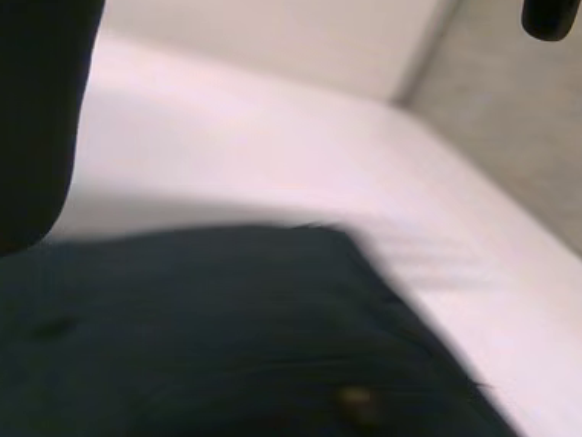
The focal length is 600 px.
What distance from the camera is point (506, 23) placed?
0.80m

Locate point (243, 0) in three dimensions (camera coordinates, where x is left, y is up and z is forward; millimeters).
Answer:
(58, 270, 750)

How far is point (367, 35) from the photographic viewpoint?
0.86 m

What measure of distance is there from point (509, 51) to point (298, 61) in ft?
0.95

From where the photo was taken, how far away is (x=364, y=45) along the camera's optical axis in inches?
34.08

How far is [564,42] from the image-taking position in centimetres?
71.9

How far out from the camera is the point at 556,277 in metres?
0.61

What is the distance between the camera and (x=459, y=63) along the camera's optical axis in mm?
868

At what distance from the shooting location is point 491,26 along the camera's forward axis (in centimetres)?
82.1

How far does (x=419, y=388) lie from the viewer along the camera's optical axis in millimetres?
358

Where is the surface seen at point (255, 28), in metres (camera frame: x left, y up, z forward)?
(0.044, 0.245, 0.778)

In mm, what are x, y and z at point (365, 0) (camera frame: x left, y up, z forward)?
(-104, 303, 822)

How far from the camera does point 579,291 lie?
1.981 ft
